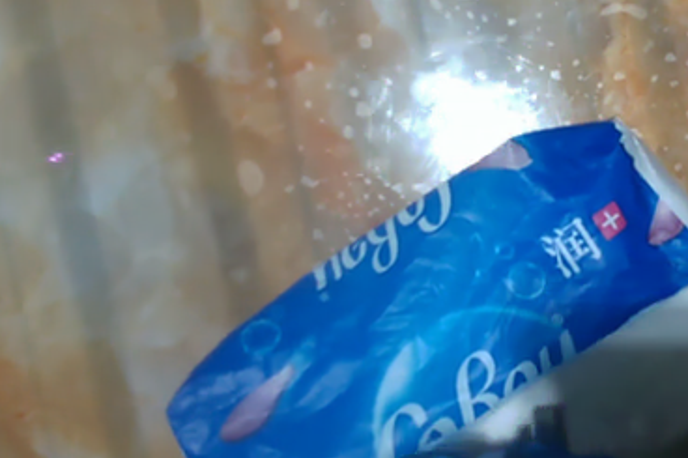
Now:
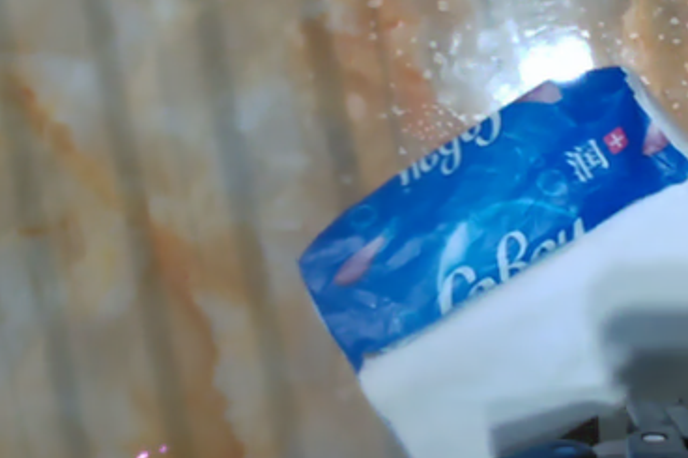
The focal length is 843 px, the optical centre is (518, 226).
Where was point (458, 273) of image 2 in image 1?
[403, 414]
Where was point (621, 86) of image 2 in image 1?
[614, 148]
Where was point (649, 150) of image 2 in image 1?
[659, 238]
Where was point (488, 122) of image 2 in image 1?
[435, 197]
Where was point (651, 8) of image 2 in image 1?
[640, 41]
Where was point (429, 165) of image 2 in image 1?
[354, 259]
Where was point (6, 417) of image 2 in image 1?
out of view
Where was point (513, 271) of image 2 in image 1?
[479, 409]
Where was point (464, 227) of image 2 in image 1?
[408, 347]
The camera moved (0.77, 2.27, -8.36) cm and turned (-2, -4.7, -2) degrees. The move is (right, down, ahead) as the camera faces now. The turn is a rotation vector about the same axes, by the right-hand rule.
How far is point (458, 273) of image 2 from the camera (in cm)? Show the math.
Same point in image 1: (403, 414)
Lens distortion: small
Corrected for the turn = (403, 414) rotated by (2, 4.7, 2) degrees = (468, 379)
Shift in y = 379 - 273 = 106 px
Pixels from centre = 379 - 226 = 153 px
Depth = (focal length × move down - pixels from centre × move ahead) / shift = (843 × 2.27 - 153 × (-8.36)) / 106 = (1913.61 - (-1279.08)) / 106 = 3192.69 / 106 = 30.1 cm
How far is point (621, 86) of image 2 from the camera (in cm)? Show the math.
Same point in image 1: (614, 148)
Lens distortion: small
Corrected for the turn = (614, 148) rotated by (2, 4.7, 2) degrees = (689, 122)
Shift in x = 689 - 621 = 68 px
Pixels from centre = 689 - 518 = 171 px
Depth = (focal length × move right - pixels from centre × move ahead) / shift = (843 × 0.77 - 171 × (-8.36)) / 68 = (649.11 - (-1429.56)) / 68 = 2078.67 / 68 = 30.6 cm
